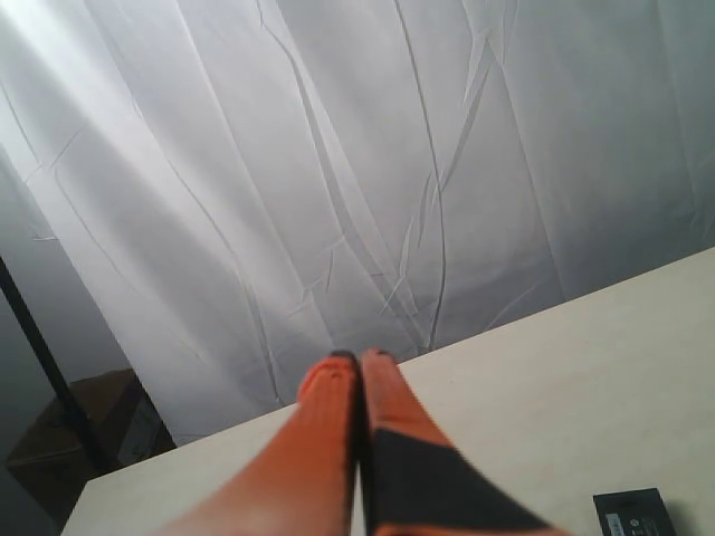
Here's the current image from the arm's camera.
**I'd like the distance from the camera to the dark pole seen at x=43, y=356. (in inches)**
34.1 in.

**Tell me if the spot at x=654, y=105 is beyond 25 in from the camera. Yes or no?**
Yes.

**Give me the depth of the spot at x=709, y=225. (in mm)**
950 mm.

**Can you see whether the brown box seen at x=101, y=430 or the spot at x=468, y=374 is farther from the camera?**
The brown box seen at x=101, y=430.

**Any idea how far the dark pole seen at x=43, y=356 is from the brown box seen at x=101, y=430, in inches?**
7.0 in.

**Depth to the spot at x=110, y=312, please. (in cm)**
88.3 cm.

